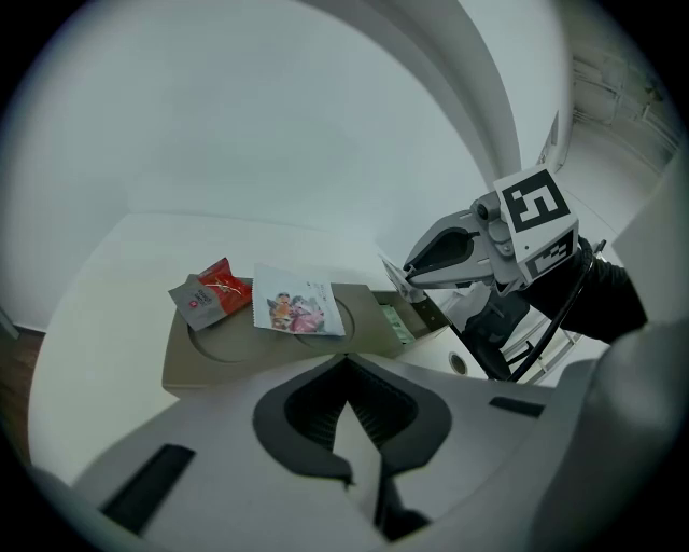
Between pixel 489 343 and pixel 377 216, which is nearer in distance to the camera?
pixel 377 216

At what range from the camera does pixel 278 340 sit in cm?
13.5

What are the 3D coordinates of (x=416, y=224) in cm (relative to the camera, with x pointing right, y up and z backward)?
(33.9, 24.2, -71.4)

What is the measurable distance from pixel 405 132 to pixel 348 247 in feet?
1.355

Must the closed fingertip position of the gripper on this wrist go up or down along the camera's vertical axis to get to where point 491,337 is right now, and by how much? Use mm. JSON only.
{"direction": "down", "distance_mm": 562}

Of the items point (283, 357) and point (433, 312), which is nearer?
point (283, 357)

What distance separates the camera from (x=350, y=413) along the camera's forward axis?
164mm

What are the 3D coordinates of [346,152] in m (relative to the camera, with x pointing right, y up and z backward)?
(0.005, 0.334, -0.379)

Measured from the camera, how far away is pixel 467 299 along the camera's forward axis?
181.8 cm

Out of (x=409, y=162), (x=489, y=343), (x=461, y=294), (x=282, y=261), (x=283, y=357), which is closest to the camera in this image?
(x=283, y=357)

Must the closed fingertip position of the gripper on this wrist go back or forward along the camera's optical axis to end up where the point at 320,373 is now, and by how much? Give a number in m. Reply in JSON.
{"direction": "back", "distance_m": 0.031}

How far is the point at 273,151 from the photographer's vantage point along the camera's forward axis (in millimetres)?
309

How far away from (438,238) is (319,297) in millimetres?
166

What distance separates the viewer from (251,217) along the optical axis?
0.393 m

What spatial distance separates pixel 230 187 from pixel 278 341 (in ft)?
1.289

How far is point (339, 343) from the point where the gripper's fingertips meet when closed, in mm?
55

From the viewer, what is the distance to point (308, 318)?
157 mm

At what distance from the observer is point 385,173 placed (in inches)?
18.50

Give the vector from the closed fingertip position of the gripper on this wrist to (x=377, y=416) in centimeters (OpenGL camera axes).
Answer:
(1.1, -2.6, 3.6)

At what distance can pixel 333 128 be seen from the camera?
32.2 centimetres

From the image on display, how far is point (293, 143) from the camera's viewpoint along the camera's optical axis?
0.315m

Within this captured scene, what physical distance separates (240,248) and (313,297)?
23.2 centimetres

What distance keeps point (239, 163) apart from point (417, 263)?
425 mm

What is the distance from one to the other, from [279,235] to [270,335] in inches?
12.56

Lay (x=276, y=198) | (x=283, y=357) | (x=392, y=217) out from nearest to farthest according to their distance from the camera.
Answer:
(x=283, y=357) < (x=276, y=198) < (x=392, y=217)

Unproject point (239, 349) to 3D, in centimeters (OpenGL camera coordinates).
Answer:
(-8.6, -6.1, -11.3)

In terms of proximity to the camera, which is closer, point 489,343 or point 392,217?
point 392,217
